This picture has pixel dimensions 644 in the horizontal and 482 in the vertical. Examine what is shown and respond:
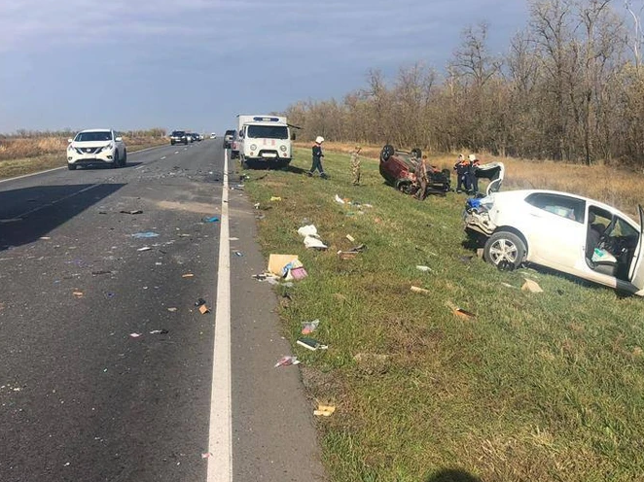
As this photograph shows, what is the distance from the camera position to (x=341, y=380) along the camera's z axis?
17.0 feet

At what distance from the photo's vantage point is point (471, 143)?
179 feet

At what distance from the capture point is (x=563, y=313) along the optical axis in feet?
25.3

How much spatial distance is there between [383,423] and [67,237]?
8706 mm

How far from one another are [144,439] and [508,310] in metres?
4.64

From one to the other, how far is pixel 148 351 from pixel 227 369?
894 mm

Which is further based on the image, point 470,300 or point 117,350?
point 470,300

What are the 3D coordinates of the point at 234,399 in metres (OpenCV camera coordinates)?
(-0.65, 1.20, 4.85)

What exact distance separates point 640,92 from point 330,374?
3541cm

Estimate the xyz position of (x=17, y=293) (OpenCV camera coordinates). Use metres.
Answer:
(-3.63, 0.62, 7.68)

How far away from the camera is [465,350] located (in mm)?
5812

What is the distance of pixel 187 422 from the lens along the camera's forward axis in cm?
447

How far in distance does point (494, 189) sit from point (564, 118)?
1318 inches

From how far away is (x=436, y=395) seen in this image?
4.85m

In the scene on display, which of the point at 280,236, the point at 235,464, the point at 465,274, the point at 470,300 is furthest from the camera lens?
the point at 280,236

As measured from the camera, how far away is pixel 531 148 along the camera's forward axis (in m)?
47.4

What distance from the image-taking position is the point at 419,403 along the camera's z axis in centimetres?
470

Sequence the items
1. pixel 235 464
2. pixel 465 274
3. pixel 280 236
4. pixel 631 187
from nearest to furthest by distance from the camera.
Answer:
pixel 235 464, pixel 465 274, pixel 280 236, pixel 631 187

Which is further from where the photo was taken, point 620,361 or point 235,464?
point 620,361

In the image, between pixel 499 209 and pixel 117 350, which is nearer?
pixel 117 350

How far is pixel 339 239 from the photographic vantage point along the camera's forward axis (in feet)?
37.5

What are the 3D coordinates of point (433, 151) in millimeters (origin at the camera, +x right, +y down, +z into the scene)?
(11096, -8950, 60754)

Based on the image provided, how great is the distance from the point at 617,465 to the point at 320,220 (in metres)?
9.97
